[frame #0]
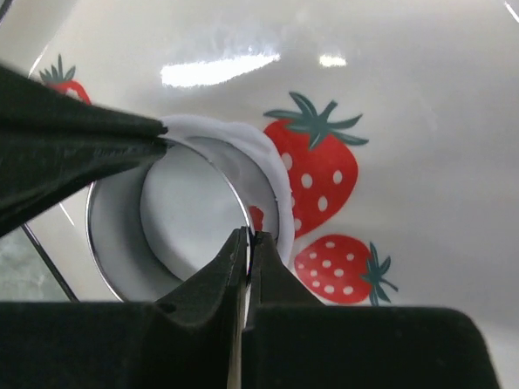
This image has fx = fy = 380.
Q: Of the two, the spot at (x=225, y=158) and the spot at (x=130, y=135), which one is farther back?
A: The spot at (x=225, y=158)
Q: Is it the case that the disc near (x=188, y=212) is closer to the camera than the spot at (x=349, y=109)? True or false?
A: False
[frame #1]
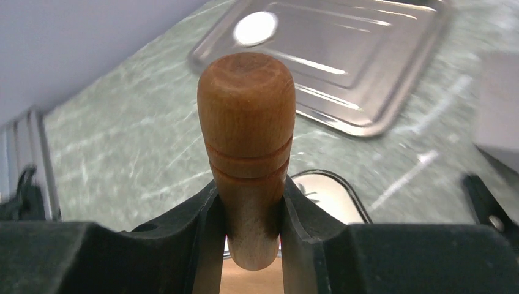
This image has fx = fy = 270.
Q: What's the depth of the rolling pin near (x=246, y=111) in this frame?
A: Approximately 2.7 inches
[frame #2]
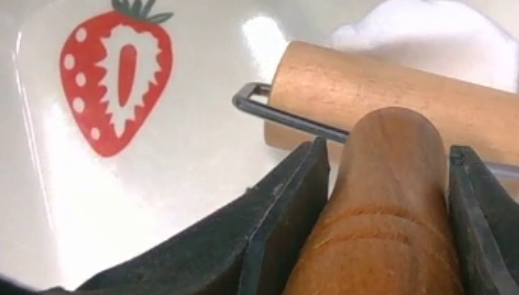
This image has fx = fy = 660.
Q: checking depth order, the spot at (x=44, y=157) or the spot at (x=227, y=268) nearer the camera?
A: The spot at (x=227, y=268)
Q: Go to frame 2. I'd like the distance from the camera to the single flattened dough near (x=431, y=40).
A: Approximately 10.1 inches
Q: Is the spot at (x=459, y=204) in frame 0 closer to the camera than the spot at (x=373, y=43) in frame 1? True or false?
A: True
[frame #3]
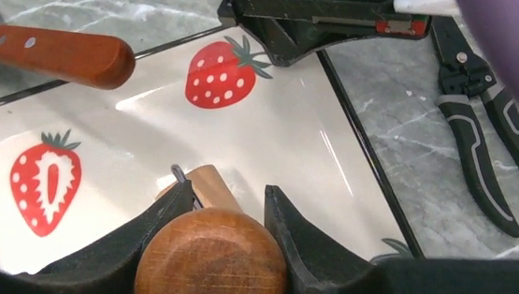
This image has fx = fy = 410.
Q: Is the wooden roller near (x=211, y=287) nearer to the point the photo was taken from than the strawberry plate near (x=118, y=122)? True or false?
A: True
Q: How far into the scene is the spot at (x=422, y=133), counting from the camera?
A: Approximately 11.5 inches
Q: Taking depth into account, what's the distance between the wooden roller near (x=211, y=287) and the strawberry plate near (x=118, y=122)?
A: Approximately 8.5 inches
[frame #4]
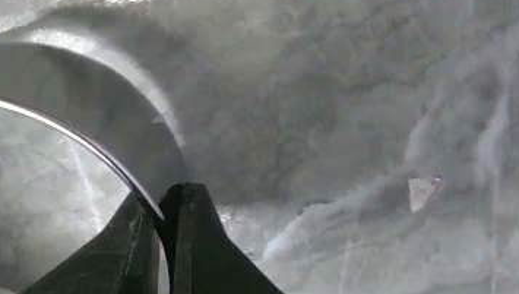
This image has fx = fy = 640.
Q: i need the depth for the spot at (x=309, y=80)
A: Approximately 5.6 inches
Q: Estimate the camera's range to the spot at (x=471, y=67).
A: Approximately 5.5 inches
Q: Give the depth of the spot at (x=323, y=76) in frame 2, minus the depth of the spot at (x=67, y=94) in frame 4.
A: 3.8 inches
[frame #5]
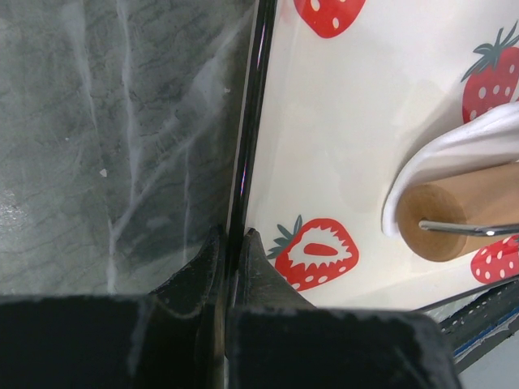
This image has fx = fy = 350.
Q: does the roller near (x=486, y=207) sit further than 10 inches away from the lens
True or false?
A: False
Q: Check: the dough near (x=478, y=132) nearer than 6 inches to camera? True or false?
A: False
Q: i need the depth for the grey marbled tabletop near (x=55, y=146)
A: Approximately 4.3 inches
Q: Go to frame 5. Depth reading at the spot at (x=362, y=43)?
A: Approximately 5.6 inches
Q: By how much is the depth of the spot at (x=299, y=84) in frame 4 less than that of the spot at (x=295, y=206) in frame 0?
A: 0.9 inches
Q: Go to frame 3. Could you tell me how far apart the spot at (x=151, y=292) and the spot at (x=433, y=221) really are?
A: Approximately 9.5 inches
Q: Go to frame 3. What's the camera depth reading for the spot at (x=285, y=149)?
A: Approximately 10.9 inches
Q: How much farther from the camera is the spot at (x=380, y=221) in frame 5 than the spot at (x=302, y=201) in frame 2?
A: 3.2 inches
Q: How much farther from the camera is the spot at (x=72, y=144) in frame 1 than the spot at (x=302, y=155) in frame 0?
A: 11.5 inches
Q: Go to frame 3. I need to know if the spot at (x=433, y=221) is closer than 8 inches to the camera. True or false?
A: False
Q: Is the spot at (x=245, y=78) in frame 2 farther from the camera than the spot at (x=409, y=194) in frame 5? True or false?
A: True
